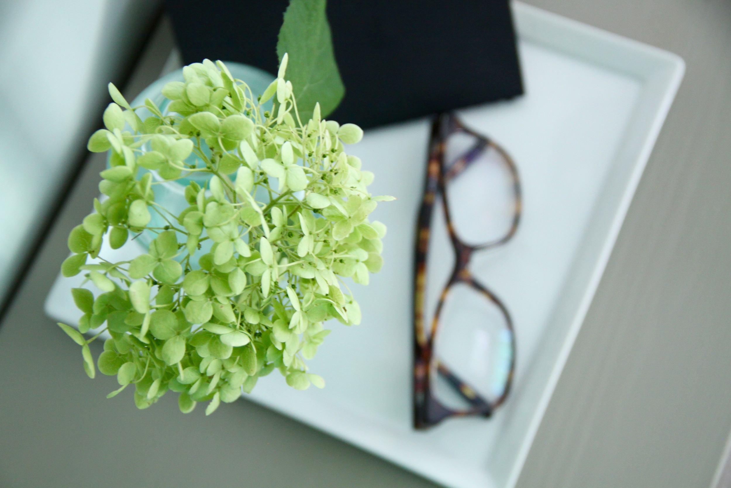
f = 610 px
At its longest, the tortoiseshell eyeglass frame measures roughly 0.151 meters.
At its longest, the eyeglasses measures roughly 0.145 meters.
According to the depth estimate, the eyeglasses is 0.309 meters from the camera.
